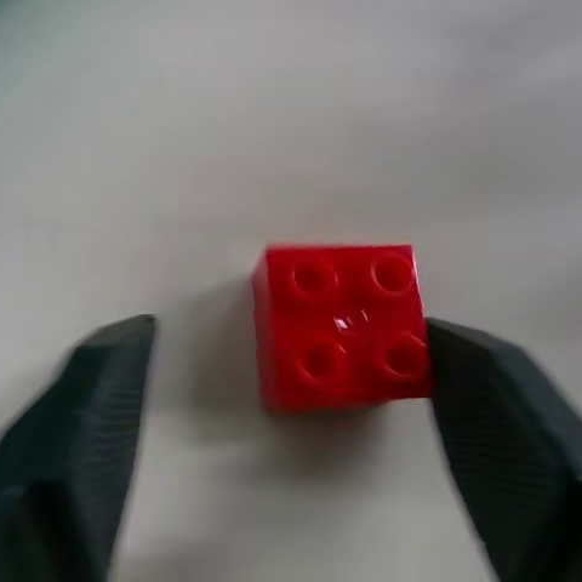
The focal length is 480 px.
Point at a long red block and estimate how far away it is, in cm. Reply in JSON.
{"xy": [341, 321], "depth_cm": 9.3}
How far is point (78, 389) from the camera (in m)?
0.069
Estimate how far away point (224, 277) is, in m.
0.112
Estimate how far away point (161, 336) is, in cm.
10.7
